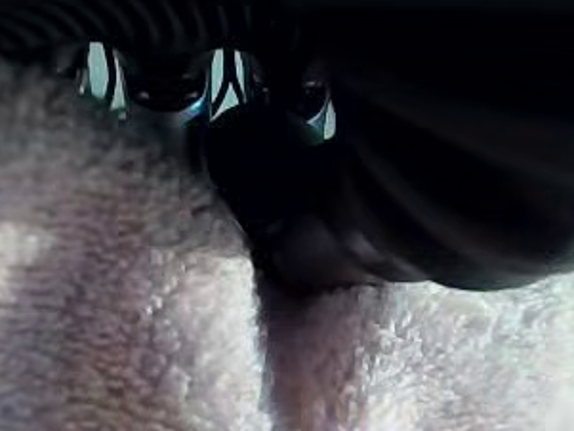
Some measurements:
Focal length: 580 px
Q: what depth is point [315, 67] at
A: 7.2 centimetres.
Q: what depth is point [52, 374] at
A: 7.5 centimetres.
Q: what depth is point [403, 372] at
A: 8.1 centimetres.
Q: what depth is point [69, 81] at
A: 8.4 centimetres.
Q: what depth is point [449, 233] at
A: 6.8 centimetres.
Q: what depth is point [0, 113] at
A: 8.1 centimetres.
